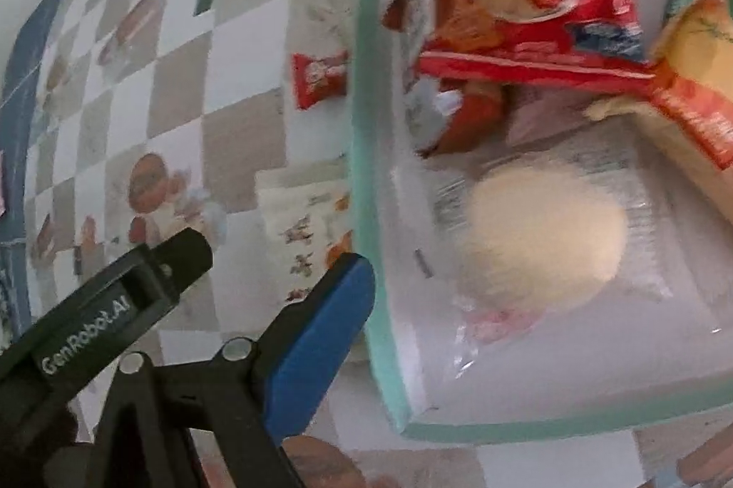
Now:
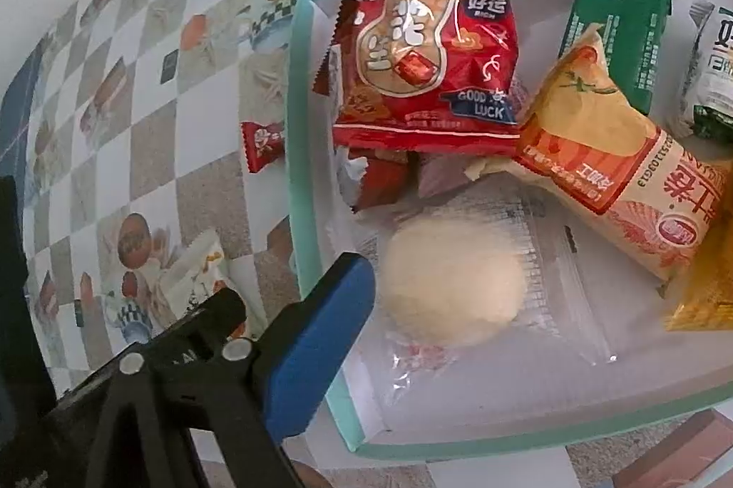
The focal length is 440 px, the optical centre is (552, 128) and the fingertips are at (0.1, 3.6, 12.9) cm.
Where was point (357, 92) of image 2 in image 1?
[465, 13]
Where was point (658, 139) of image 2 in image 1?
out of view
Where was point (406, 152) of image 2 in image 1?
[511, 87]
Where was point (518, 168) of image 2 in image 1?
[648, 110]
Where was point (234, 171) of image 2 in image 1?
[274, 109]
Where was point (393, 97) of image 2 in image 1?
[508, 23]
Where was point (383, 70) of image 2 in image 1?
out of view
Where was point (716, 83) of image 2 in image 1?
out of view
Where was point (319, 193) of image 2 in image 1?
[382, 135]
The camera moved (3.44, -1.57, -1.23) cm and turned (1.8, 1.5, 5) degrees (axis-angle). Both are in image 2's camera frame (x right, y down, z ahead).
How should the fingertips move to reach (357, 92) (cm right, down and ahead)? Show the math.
Match in image 1: (465, 13)
Lens distortion: too large to triangulate
Estimated depth: about 13.8 cm
Right of the camera: about -6.6 cm
Down from the camera: about -1.2 cm
Offset = (right, down, depth) - fingertips = (-6.6, -1.2, 13.8) - (0.1, 3.6, 12.9) = (-6.7, -4.8, 0.9) cm
Would the fingertips close on that exact spot? no
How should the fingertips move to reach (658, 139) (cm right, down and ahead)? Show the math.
Match in image 1: out of view, so can't triangulate
Estimated depth: about 14.2 cm
Right of the camera = (x - centre x) * depth / focal length = (658 - 552) * 14.2 / 440 = 3.4 cm
Down from the camera = (y - centre y) * depth / focal length = (139 - 128) * 14.2 / 440 = 0.4 cm
Offset = (right, down, depth) - fingertips = (3.4, 0.4, 14.2) - (0.1, 3.6, 12.9) = (3.3, -3.2, 1.3) cm
Would the fingertips close on that exact spot? no
